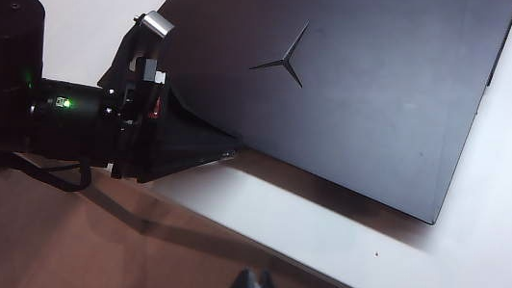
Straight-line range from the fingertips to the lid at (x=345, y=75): 0.323 m.
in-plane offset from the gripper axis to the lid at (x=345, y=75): 0.052 m to the right, 0.110 m down.
